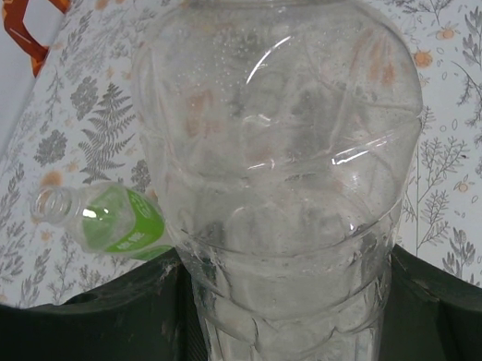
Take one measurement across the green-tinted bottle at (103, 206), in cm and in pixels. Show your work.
Actual span ≈ 6.2 cm
Edges: (97, 251), (108, 181)
Apparent span = √((108 − 97)² + (251 − 181)²) = 71 px
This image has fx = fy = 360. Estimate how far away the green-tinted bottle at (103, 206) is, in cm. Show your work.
Depth = focal length × actual span / apparent span = 360 × 6.2 / 71 = 31.4 cm
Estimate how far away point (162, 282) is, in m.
0.094
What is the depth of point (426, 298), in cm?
8.5
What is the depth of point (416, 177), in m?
0.349
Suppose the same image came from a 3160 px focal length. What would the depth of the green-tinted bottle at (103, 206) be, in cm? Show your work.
Depth = focal length × actual span / apparent span = 3160 × 6.2 / 71 = 275.9 cm
